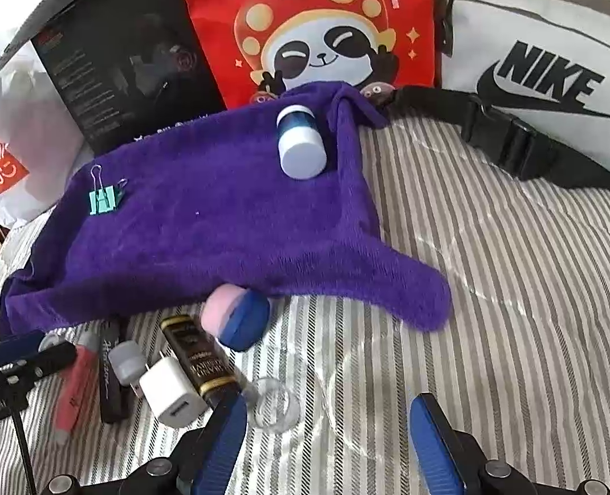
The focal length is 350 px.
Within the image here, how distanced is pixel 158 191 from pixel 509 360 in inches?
13.05

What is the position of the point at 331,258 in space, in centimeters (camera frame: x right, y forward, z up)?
(1.4, 18.4, -0.6)

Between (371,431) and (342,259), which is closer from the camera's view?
(371,431)

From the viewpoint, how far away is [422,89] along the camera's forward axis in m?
0.311

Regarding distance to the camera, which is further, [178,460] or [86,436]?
[86,436]

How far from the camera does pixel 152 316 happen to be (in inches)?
9.09

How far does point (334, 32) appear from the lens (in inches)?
11.40

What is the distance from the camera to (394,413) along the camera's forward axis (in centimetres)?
15.2

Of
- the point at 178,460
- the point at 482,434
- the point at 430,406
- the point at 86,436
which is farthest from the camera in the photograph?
the point at 86,436

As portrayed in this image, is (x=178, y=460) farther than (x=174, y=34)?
No

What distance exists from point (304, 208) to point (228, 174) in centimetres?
9.9

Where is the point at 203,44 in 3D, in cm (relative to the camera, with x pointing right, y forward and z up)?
(-10.5, 30.7, 21.3)

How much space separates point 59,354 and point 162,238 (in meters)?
0.127

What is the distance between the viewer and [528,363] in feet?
0.490

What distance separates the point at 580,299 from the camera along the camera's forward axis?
0.164m

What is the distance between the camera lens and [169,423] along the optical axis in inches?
6.42

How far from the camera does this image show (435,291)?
17.0 centimetres

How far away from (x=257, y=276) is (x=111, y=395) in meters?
0.124

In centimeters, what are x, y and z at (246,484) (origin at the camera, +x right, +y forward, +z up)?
(-3.2, 14.3, -11.6)

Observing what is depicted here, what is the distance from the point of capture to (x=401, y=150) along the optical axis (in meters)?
0.292

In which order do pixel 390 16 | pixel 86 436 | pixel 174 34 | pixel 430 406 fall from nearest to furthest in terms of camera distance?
pixel 430 406, pixel 86 436, pixel 390 16, pixel 174 34

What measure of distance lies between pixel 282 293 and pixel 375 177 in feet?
0.412

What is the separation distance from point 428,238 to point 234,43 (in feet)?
0.874
